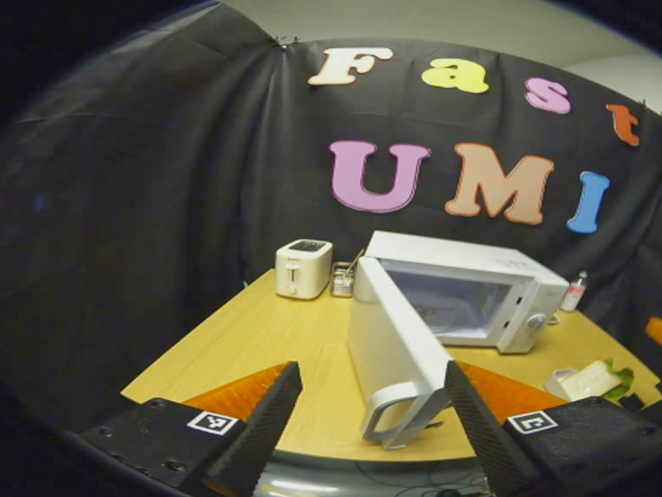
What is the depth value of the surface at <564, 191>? 69.4 cm
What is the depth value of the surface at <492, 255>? 60.3 cm
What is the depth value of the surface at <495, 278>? 46.8 cm
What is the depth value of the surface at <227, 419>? 7.5 cm
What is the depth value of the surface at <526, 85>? 63.6 cm
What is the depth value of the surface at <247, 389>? 10.9 cm
